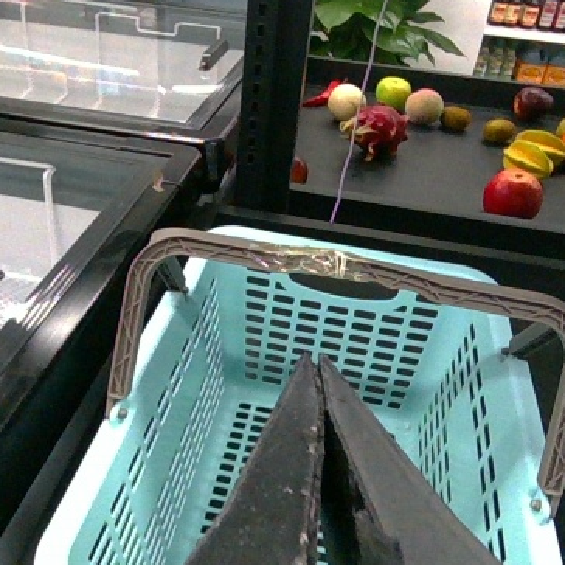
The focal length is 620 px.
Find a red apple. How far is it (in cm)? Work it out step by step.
Location: (513, 194)
Edges: (485, 188), (542, 196)
Span in pixels = sqrt((542 - 485)^2 + (196 - 188)^2) = 58 px
Physical span: about 9.3 cm
Depth = focal length * physical span / span in pixels = 620 * 9.3 / 58 = 99.4 cm
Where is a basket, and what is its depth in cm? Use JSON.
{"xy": [211, 362], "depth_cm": 62.7}
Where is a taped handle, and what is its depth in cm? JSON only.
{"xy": [259, 256], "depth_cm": 39.0}
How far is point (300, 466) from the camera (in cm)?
7.3
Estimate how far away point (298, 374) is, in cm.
9.0
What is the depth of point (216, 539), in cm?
6.2
